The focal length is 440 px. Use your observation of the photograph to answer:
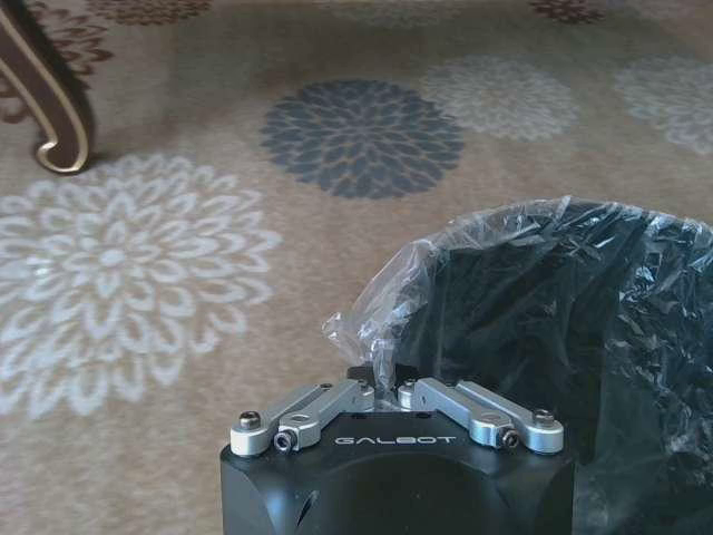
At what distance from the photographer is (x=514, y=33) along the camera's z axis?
44.39 inches

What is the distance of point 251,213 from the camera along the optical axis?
2.199 ft

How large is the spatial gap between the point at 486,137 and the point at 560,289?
0.673 meters

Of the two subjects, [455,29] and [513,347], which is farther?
[455,29]

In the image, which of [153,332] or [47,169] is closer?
[153,332]

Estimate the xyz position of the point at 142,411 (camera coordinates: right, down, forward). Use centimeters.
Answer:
(-23.6, 15.0, 47.6)

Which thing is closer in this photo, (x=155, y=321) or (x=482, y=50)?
(x=155, y=321)

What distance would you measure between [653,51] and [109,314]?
1.360 metres

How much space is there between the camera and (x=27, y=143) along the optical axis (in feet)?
2.411

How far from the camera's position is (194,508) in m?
0.423

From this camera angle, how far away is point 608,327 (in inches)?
9.13

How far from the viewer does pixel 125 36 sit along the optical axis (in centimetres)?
97.9

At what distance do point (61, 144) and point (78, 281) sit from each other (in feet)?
0.772

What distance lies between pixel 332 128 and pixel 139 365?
529 mm

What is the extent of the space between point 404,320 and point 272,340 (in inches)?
15.26

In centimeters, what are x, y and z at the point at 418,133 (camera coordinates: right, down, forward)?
(11.3, -26.6, 83.0)

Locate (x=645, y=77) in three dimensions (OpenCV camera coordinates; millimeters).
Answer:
(678, -465, 1030)

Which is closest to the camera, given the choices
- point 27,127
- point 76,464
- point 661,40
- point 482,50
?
point 76,464

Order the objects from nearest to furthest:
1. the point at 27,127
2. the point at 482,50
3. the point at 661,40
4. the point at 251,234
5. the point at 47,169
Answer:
the point at 251,234, the point at 47,169, the point at 27,127, the point at 482,50, the point at 661,40

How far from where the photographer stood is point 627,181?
784 millimetres

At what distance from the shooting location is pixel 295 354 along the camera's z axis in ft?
1.744

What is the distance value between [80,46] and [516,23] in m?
1.062

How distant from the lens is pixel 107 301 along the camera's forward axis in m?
0.558
